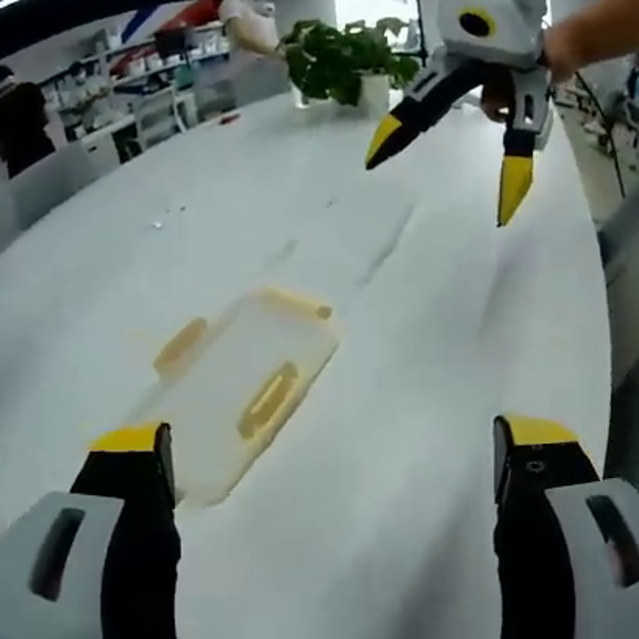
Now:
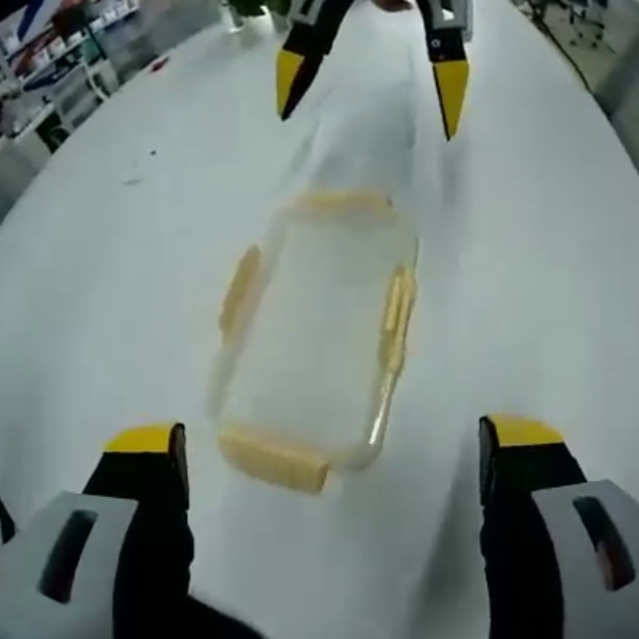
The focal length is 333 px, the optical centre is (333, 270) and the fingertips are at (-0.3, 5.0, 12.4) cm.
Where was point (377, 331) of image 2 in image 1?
[242, 411]
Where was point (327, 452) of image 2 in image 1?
[191, 486]
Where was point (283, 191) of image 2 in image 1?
[259, 278]
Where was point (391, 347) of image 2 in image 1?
[256, 427]
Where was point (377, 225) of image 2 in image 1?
[302, 328]
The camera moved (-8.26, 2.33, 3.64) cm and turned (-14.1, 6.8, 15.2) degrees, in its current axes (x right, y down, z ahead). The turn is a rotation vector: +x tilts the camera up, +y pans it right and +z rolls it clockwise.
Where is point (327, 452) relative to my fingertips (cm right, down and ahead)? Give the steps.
Same point in image 1: (191, 486)
Lens distortion: too large to triangulate
Depth by eye ≈ 16.4 cm
Right of the camera ≈ -0.3 cm
Down from the camera ≈ 10.0 cm
Offset = (right, down, depth) - fingertips = (-0.3, 10.0, 16.4) - (-0.3, 5.0, 12.4) = (0.0, 5.0, 4.0) cm
If I closed now, would that point be between the fingertips? no
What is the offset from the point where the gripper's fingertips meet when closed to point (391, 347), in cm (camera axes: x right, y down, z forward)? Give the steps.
Same point in image 1: (256, 427)
Lens distortion: large, but it has little effect on this depth
Corrected for the turn = (256, 427) rotated by (14.1, -6.8, -15.2) degrees = (253, 357)
Disparity in x = 253 - 391 = -138 px
Pixels from centre = 253 - 333 = -80 px
Depth = (focal length × move right - pixels from centre × move ahead) / disparity = (333 × (-8.26) - (-80) × 3.64) / (-138) = (-2750.58 - (-291.2)) / (-138) = -2459.38 / (-138) = 17.8 cm
Right of the camera = (x - centre x) × depth / focal length = (391 - 333) × 17.8 / 333 = 3.1 cm
Down from the camera = (y - centre y) × depth / focal length = (347 - 270) × 17.8 / 333 = 4.1 cm
Offset = (right, down, depth) - fingertips = (3.1, 4.1, 17.8) - (-0.3, 5.0, 12.4) = (3.4, -0.9, 5.4) cm
If I closed now, would that point be between the fingertips? no
